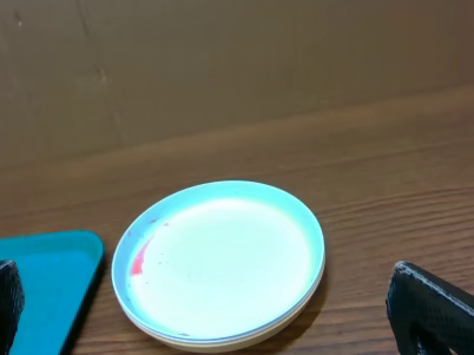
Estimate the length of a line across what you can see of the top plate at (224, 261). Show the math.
Actual size ≈ 18.0 cm
Edges: (112, 266), (324, 266)
Apparent size = 324 − 112 = 212 px
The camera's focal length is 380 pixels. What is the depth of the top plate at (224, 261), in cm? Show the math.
Depth = focal length × actual size ÷ apparent size = 380 × 18.0 ÷ 212 = 32.3 cm
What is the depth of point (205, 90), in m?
0.613
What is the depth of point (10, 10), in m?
0.569
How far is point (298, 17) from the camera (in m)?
0.558
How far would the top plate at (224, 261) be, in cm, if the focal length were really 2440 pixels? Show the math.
Depth = focal length × actual size ÷ apparent size = 2440 × 18.0 ÷ 212 = 207.2 cm
